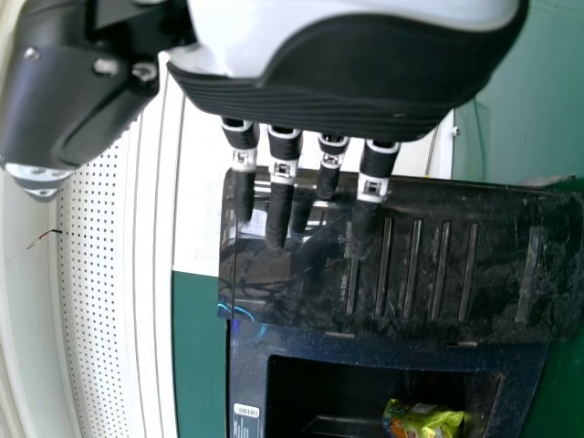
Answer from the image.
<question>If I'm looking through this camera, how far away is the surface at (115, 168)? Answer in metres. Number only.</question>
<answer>0.503</answer>
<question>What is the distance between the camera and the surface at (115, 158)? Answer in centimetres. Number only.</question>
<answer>50.4</answer>
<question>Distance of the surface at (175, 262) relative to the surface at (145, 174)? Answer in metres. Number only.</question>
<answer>0.149</answer>
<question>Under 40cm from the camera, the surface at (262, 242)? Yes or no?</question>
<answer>yes</answer>
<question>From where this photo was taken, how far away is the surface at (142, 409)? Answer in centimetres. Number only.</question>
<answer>49.2</answer>
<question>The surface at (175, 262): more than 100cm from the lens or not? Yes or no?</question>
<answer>no</answer>
